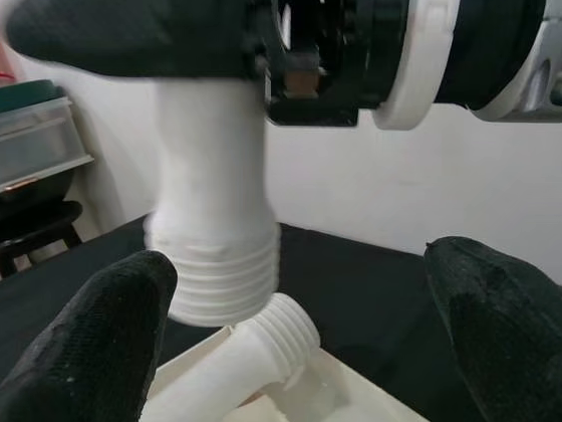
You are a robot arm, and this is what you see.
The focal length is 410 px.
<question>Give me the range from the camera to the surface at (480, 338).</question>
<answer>7.5 cm</answer>
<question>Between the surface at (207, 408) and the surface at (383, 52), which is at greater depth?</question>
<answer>the surface at (207, 408)</answer>
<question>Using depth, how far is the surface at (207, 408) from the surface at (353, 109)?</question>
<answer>22.7 cm</answer>
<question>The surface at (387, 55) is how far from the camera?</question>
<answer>9.5 cm</answer>
